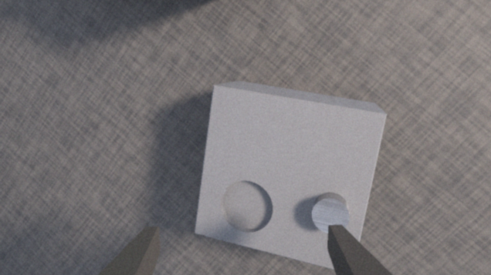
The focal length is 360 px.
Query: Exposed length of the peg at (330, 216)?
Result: 0.006 m
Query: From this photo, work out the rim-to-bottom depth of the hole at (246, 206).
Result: 0.003 m
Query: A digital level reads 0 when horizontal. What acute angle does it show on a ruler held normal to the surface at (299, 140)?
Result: 90 deg
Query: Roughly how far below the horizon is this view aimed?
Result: 72 deg
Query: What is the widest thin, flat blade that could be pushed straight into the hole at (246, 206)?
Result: 0.021 m
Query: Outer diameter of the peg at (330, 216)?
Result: 0.013 m
